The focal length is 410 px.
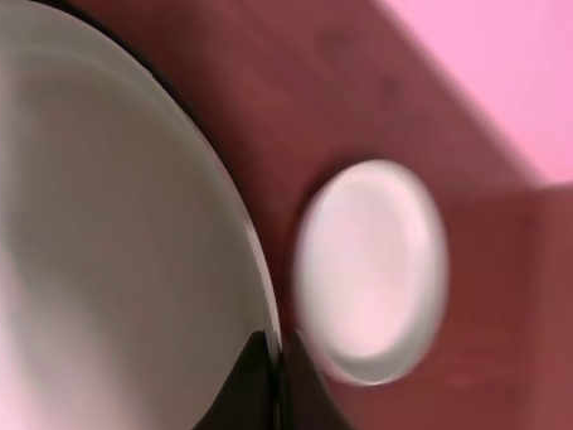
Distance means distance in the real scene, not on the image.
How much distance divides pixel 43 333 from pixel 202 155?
0.262ft

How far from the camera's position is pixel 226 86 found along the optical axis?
28.2 cm

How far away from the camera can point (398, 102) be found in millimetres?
423

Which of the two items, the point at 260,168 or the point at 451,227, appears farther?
the point at 451,227

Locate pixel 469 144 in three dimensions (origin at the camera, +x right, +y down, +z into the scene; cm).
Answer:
(23.1, -8.9, 52.6)

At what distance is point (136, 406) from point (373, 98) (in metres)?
0.347

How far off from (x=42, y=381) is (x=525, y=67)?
0.528 meters

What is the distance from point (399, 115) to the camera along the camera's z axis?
1.390 ft

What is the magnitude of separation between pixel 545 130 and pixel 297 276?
460 mm

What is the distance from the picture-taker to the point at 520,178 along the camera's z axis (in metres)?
0.637

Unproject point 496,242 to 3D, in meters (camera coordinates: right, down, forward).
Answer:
(0.286, 0.038, 0.565)

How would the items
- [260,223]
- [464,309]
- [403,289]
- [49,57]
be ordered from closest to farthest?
[49,57] → [260,223] → [403,289] → [464,309]

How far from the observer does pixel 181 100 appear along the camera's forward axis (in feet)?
0.845

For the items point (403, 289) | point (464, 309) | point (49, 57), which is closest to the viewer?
point (49, 57)

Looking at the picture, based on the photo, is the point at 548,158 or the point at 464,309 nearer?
the point at 464,309

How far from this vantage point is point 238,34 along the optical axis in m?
0.291

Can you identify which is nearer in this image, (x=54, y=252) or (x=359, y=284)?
(x=54, y=252)

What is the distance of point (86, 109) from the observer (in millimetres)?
119

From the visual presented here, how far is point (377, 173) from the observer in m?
0.351

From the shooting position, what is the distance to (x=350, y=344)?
343 mm

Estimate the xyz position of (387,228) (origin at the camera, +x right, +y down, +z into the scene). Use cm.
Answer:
(9.2, 1.3, 37.9)

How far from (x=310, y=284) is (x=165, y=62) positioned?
0.185 metres

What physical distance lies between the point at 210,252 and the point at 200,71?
0.626 feet
